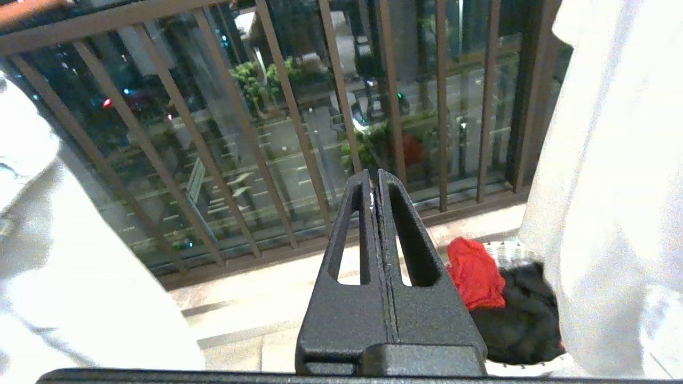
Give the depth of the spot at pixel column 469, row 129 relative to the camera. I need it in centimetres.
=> 101 cm
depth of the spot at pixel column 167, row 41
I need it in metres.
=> 0.80 m
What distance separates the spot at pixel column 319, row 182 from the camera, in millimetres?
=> 1017 mm
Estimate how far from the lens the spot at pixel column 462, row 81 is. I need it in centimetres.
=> 92 cm
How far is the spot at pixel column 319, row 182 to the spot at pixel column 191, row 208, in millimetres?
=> 394 mm
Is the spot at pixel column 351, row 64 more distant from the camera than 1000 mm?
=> nope
